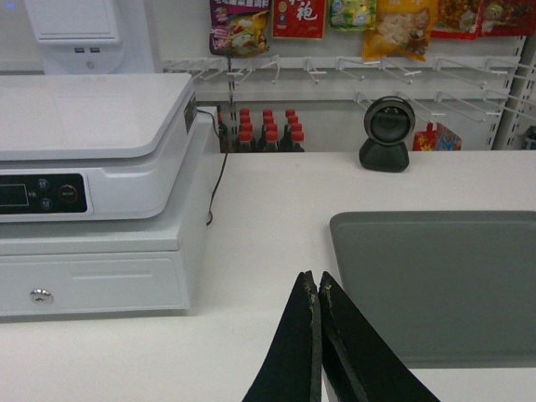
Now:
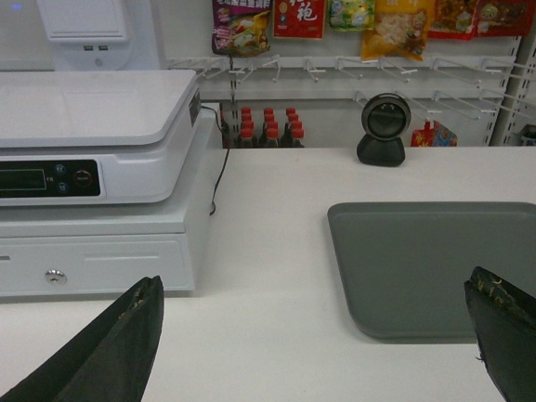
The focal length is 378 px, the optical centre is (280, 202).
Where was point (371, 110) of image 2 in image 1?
[374, 113]
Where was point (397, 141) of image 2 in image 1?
[400, 146]
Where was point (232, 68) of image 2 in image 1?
[230, 69]
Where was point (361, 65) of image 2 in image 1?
[363, 66]
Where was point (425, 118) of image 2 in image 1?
[429, 120]
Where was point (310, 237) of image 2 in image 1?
[312, 249]
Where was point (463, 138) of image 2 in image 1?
[466, 140]
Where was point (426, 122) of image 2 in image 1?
[429, 123]
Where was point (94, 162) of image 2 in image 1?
[80, 176]
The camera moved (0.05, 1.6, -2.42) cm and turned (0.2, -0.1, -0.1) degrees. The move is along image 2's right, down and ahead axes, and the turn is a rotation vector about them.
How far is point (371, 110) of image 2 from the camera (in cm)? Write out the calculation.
Match in image 1: (374, 113)
Lens distortion: small
With the camera's turn undone = (374, 113) rotated by (-0.2, 0.1, 0.1) degrees = (375, 115)
Shift in y = 115 - 110 = 5 px, too small to triangulate
Estimated depth ≈ 71.1 cm
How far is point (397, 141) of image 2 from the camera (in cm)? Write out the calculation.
Match in image 1: (400, 146)
Lens distortion: small
With the camera's turn undone = (400, 146) rotated by (-0.2, 0.1, 0.1) degrees = (401, 148)
Shift in y = 148 - 141 = 7 px, too small to triangulate
Estimated depth ≈ 73.3 cm
